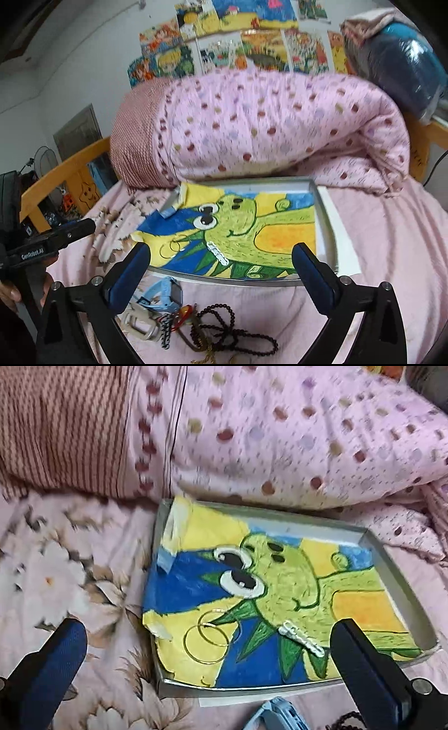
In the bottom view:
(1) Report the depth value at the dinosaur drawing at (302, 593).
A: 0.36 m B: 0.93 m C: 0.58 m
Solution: A
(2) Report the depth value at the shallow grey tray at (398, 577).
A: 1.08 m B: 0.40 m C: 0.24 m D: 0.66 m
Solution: B
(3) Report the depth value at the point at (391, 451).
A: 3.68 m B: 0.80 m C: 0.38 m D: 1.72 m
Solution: C
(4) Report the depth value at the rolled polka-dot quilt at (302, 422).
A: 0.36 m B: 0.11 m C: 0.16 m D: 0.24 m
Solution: A
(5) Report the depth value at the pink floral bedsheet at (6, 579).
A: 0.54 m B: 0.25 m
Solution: B
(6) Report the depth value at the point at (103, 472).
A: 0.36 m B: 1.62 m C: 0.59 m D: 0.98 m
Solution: A
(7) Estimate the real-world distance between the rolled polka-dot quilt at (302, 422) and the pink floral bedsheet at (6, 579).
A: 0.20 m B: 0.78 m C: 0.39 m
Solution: C
